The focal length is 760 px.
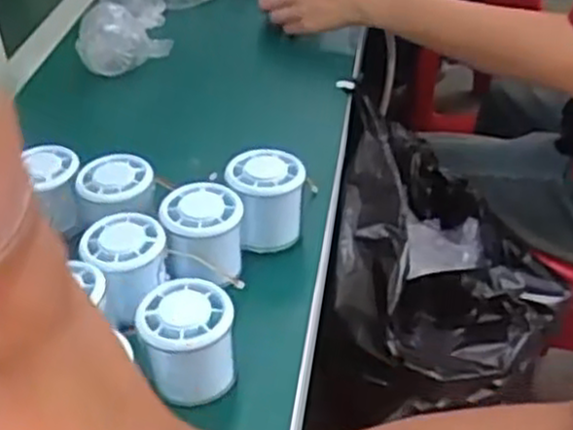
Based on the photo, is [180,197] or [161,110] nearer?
[180,197]

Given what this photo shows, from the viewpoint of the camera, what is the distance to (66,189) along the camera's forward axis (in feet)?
1.829

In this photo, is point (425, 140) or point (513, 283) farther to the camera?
point (425, 140)

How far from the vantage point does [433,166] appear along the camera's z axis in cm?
100.4

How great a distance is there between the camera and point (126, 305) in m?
0.494

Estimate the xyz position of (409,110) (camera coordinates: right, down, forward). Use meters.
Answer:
(0.317, -0.273, 2.055)

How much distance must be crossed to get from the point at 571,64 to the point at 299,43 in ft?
0.950

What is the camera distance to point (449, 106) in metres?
2.066

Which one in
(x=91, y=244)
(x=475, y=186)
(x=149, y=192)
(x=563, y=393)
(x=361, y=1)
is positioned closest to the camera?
(x=91, y=244)

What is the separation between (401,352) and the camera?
714 millimetres

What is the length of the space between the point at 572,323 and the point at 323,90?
0.415m

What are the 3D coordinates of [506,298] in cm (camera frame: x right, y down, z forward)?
(20.6, 7.9, 74.5)

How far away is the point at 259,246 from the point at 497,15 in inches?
12.05

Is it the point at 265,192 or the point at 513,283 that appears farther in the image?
the point at 513,283

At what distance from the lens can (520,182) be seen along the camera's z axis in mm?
942

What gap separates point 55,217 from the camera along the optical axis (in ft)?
1.862

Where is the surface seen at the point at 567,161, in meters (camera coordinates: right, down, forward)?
(0.324, -0.061, 0.930)

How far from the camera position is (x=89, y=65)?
781 mm

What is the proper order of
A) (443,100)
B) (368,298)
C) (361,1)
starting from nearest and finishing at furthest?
1. (368,298)
2. (361,1)
3. (443,100)

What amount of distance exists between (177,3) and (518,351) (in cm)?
54.6

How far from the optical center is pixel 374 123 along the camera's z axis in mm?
713

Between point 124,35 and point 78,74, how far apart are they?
0.204 ft

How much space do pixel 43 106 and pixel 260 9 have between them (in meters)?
0.266
